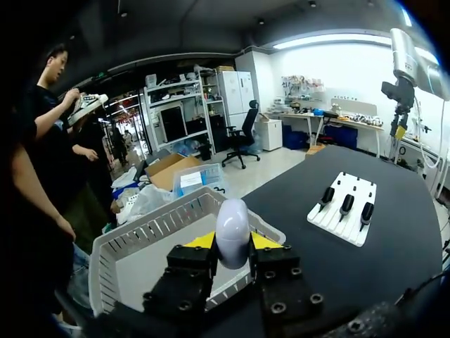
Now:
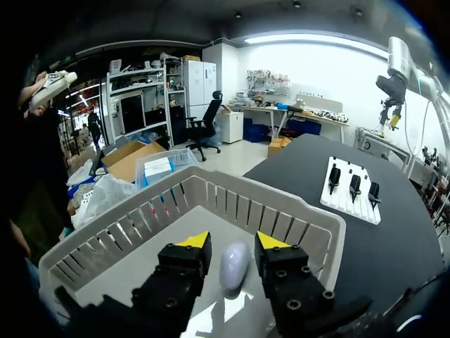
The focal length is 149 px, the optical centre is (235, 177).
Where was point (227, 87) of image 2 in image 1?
[264, 95]
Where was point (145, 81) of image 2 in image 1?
[182, 93]
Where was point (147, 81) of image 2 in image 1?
[184, 93]
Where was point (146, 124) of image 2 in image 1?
[188, 133]
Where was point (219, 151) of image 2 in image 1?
[258, 159]
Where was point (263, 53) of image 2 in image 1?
[294, 58]
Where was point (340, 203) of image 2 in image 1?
[324, 221]
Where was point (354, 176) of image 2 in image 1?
[347, 196]
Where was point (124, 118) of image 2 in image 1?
[165, 128]
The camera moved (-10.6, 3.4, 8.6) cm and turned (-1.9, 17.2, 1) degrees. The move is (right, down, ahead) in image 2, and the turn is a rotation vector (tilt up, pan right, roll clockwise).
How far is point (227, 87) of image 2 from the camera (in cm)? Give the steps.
In image 1: (264, 95)
Lens distortion: too large to triangulate
Depth ≈ 325.5 cm
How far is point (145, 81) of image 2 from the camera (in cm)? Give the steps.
In image 1: (182, 93)
Lens distortion: too large to triangulate
Depth ≈ 205.8 cm
